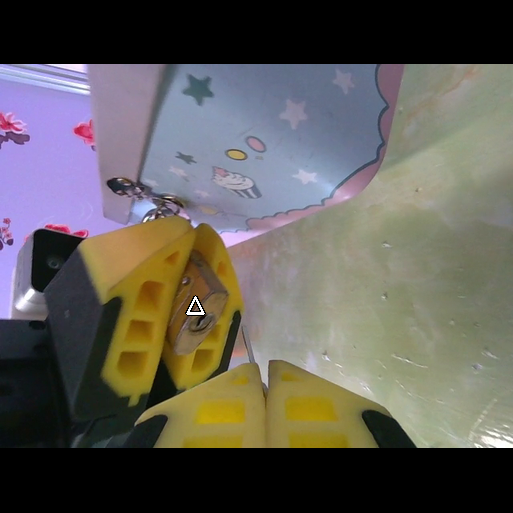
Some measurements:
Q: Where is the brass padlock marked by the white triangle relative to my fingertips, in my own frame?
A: left by 2 cm, then up by 1 cm, then forward by 2 cm
